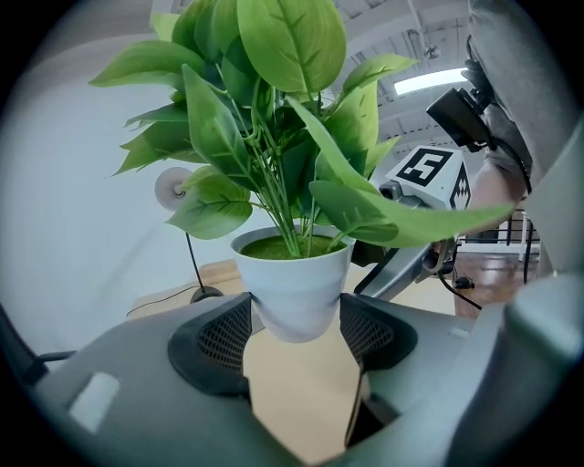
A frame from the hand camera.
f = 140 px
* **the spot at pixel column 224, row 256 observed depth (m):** 0.719
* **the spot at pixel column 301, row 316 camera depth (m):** 0.078
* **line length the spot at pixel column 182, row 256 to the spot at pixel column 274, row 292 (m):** 0.747
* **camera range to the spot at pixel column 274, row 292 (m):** 0.072
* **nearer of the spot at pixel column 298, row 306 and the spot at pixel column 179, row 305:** spot at pixel column 298, row 306
